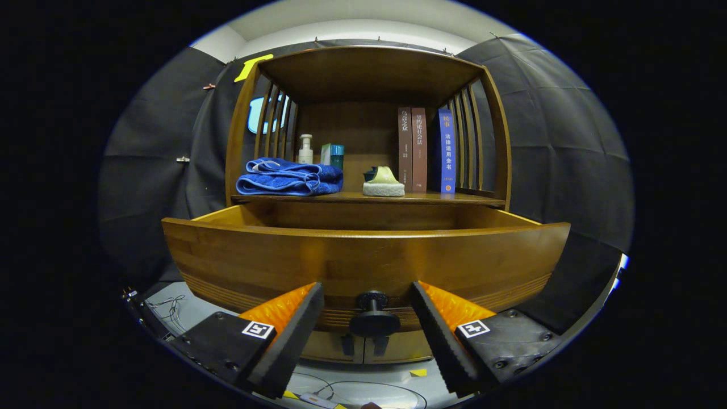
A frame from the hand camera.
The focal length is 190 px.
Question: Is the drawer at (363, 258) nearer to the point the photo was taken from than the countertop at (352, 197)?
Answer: Yes

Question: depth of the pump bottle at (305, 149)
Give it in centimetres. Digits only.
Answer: 49.5

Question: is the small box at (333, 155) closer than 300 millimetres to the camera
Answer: No

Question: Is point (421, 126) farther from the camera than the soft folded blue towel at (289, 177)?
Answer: Yes

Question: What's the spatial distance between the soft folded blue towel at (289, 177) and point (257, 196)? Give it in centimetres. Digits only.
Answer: 7.3

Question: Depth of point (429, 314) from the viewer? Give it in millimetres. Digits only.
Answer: 93

